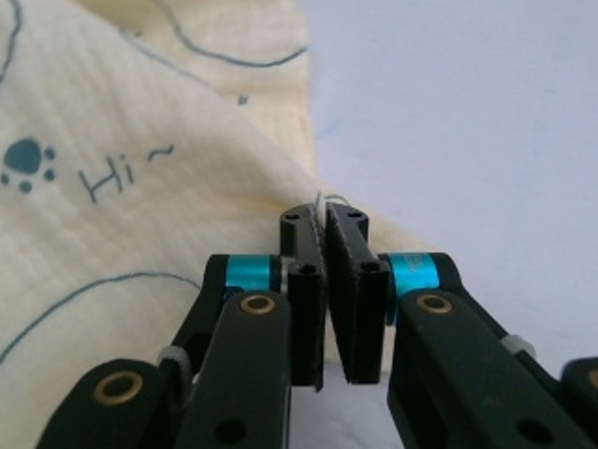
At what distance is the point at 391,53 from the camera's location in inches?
6.94

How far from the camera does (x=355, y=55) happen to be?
173 millimetres

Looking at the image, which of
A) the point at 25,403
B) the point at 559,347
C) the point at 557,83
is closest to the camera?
the point at 25,403

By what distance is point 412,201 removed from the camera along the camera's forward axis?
0.146m

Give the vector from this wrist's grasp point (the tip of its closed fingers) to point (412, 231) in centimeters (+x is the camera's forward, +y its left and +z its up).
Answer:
(2.7, -3.5, 0.4)

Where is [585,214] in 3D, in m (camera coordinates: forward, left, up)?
(0.155, -0.106, 0.004)

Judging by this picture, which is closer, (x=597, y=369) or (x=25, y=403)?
(x=597, y=369)

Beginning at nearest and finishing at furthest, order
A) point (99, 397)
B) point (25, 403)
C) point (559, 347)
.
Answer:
point (99, 397) < point (25, 403) < point (559, 347)

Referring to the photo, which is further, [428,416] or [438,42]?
[438,42]

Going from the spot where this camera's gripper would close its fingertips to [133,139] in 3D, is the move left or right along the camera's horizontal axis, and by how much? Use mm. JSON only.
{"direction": "left", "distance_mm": 42}

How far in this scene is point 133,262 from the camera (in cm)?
9.3

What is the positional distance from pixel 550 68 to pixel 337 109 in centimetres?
10.4

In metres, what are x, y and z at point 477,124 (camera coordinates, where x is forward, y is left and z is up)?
(0.166, -0.071, 0.040)

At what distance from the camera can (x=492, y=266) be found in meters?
0.140

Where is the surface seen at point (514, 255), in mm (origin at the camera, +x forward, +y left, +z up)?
(143, -74, -11)

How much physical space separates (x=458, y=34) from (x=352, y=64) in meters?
0.056

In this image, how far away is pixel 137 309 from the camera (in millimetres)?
91

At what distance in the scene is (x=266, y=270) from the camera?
0.258ft

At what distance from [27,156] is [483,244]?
5.44 inches

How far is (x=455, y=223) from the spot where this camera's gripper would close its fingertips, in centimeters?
6.1

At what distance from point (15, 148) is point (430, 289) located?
93 millimetres

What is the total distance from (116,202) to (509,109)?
6.19 inches

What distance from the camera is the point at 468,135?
163 mm

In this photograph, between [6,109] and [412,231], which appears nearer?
[6,109]

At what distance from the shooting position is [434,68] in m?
0.176

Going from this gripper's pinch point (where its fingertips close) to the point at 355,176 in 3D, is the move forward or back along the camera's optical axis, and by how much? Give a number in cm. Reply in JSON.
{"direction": "forward", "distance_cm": 3.4}
